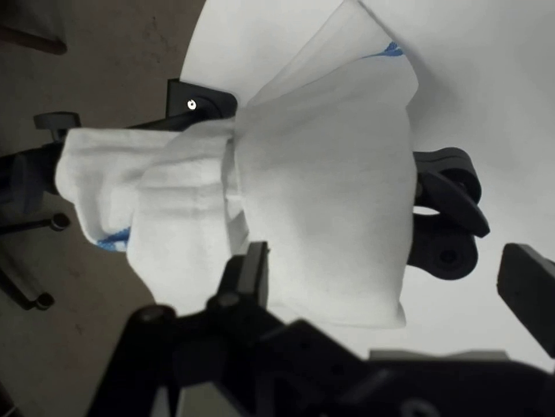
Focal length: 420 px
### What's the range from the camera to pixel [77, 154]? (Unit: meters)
0.242

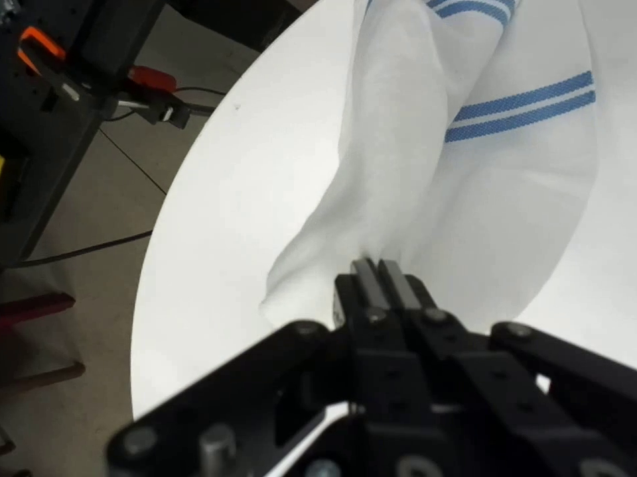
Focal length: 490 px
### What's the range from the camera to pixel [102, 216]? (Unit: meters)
1.442

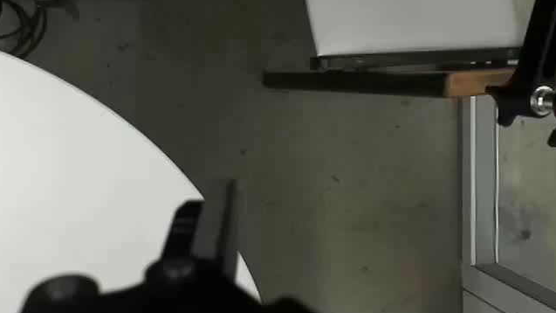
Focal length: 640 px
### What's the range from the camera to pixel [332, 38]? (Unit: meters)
0.973

